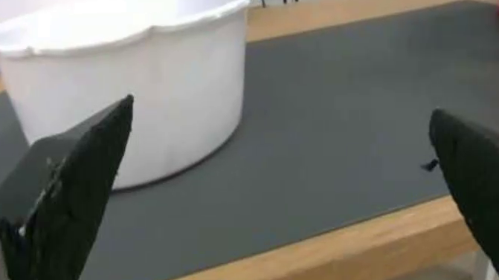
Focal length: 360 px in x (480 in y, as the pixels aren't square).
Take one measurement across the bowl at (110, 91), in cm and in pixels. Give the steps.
True span ≈ 18.7 cm
Edges: (17, 116), (244, 57)
Span in pixels = √((244 - 17)² + (116 - 57)²) = 235 px
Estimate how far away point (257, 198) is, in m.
0.26
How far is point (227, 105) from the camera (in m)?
0.31
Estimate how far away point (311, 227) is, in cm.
23.4
